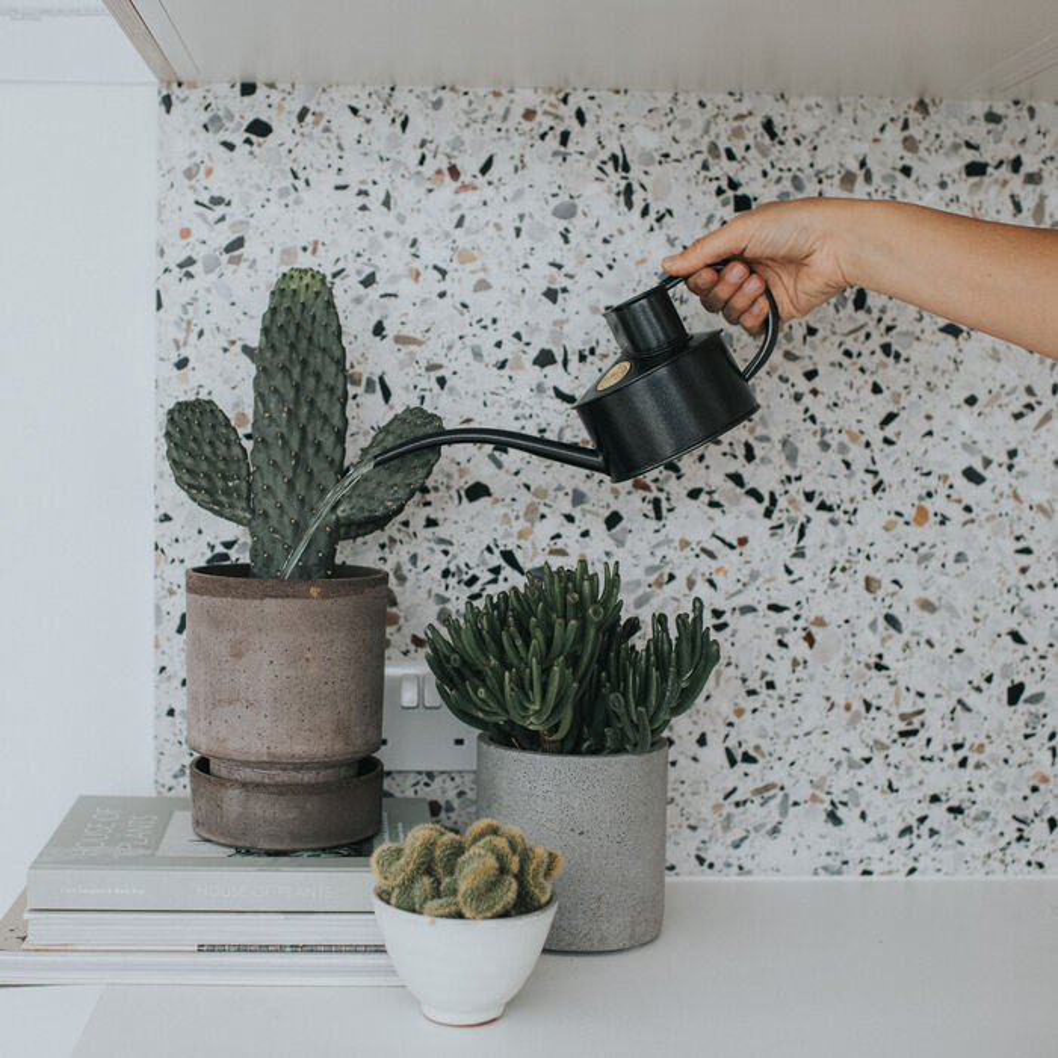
Question: Would the succulent plant at column 295, row 442 go between two walls 30 centimeters apart? Return a boolean.
Answer: True

Question: How long is it, the grey book at column 195, row 866? A rough figure will do. Reply in plain English.
Answer: The maximum extent of the grey book at column 195, row 866 is roughly 27 centimeters.

Question: Tell me how far into the scene the grey book at column 195, row 866 sits, measured from the camera. A rough figure will do. Reply in plain English.
Answer: Relative to the camera, the grey book at column 195, row 866 sits at a depth of 116 centimeters.

